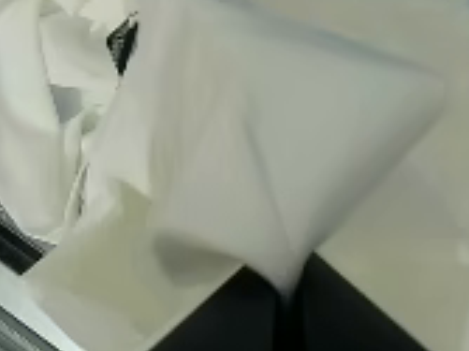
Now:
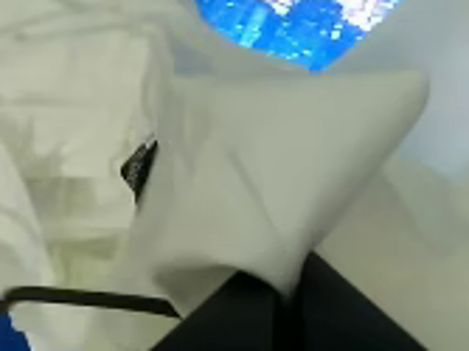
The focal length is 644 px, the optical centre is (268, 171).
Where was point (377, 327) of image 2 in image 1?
on the gripper
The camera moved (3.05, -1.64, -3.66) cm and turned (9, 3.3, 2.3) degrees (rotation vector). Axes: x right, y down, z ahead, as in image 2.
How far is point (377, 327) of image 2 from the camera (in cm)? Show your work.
In image 1: it moves with the camera, so can't triangulate
Depth ≈ 13.8 cm
